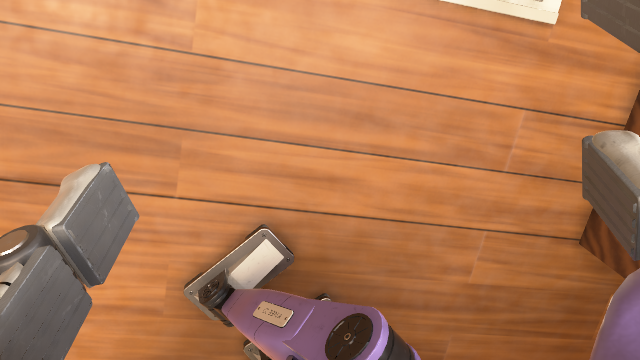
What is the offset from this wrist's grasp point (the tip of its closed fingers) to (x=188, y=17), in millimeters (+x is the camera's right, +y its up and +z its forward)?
(-217, 251, 710)

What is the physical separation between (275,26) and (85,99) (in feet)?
1.102

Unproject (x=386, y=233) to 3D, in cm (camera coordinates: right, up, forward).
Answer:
(13.4, -10.8, 107.1)

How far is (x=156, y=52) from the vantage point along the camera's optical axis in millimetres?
868

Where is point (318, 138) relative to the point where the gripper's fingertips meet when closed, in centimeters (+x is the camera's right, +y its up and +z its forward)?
(-0.8, 6.4, 82.5)

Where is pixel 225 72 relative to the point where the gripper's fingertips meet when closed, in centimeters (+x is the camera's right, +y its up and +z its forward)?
(-16.5, 17.0, 75.2)

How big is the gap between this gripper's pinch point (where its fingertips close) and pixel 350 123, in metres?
0.832

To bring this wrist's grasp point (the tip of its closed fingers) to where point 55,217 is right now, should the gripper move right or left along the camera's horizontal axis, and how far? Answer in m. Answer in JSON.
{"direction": "left", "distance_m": 0.069}

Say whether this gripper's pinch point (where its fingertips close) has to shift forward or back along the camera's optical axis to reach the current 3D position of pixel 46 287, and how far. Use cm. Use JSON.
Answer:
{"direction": "back", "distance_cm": 3.0}

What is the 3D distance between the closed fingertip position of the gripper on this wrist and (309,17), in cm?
78.9

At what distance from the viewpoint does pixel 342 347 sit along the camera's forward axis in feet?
2.007

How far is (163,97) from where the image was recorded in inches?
35.26

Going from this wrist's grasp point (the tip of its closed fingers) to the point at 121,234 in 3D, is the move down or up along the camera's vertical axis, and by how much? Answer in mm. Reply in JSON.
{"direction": "down", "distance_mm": 27}

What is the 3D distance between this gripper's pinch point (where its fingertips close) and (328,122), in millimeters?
822

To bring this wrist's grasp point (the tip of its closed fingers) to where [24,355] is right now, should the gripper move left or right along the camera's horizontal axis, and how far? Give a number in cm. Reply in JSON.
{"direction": "left", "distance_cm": 6.4}

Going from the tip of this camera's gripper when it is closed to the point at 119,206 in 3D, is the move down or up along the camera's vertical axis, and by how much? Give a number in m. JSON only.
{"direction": "down", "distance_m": 0.019}

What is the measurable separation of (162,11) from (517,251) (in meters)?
0.853

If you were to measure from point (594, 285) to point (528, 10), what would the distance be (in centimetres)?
66.7

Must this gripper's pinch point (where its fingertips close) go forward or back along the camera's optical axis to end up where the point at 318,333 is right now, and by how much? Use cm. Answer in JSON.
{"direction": "forward", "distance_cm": 51.6}

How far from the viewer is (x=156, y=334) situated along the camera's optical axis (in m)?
1.061
